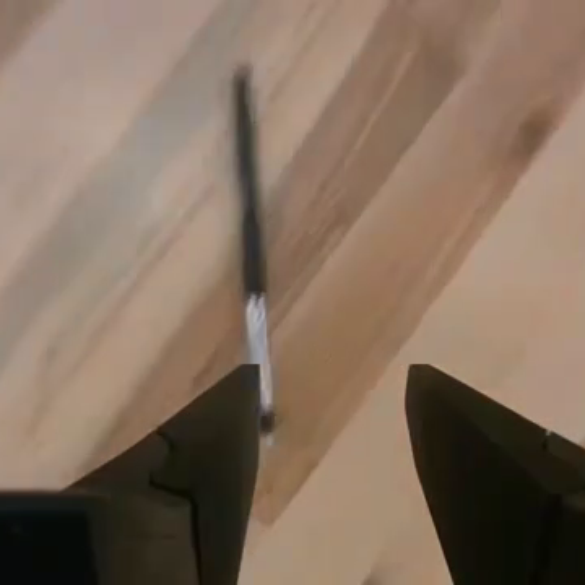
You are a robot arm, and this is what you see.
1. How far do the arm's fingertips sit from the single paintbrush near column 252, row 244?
98 mm
